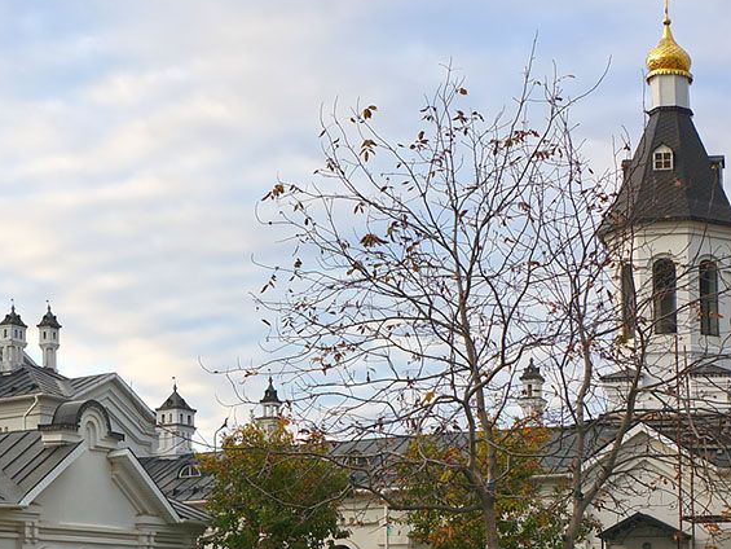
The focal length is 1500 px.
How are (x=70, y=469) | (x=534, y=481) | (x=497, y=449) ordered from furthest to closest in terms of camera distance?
(x=534, y=481), (x=70, y=469), (x=497, y=449)

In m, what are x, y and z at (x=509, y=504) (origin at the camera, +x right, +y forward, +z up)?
(2.81, 29.58, -4.51)

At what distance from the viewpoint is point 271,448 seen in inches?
1198

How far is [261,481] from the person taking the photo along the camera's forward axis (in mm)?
31429

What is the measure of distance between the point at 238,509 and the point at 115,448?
3.99 metres

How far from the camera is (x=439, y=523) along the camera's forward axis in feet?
108

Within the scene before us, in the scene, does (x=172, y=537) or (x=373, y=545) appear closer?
(x=172, y=537)

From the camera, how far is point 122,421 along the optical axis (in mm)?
50758

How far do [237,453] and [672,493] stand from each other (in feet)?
36.4

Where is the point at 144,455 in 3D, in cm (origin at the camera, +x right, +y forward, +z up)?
(-767, 5153, -627)

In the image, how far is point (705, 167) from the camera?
41.5 m

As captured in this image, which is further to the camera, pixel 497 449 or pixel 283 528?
pixel 283 528

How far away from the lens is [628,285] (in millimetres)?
23320

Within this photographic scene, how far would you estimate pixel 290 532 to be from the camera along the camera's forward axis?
33550 millimetres

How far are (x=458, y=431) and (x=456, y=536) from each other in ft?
32.3

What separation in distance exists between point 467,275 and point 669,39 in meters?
23.7

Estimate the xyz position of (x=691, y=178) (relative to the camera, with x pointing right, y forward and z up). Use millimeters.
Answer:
(8683, 40753, 2566)

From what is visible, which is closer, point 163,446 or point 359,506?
point 359,506

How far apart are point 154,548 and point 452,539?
6.70 meters

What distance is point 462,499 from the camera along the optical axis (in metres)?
28.3

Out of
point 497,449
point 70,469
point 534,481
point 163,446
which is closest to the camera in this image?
point 497,449

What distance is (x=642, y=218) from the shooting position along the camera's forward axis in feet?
83.7

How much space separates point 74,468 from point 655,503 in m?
14.9
